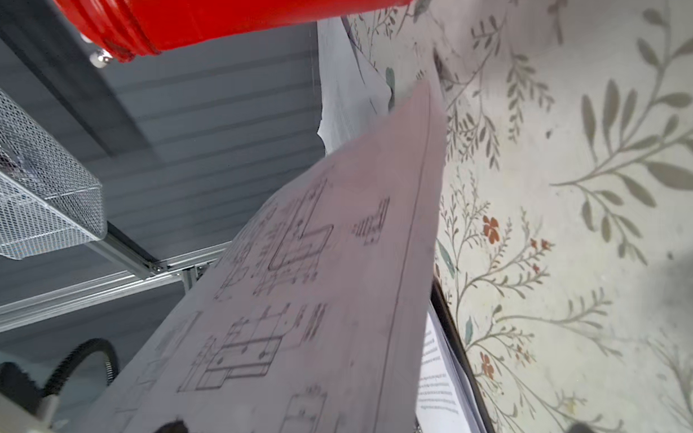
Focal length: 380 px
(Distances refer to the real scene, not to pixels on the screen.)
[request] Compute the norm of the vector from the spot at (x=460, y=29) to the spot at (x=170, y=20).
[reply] About 123 millimeters.
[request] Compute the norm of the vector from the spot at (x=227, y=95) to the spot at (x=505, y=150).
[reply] About 517 millimeters.
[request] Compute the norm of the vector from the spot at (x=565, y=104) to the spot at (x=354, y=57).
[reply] About 249 millimeters.
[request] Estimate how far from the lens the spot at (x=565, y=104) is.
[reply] About 114 millimeters.
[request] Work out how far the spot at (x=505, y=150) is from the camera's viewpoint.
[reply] About 152 millimeters.
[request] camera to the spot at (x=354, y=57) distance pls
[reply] About 336 millimeters.
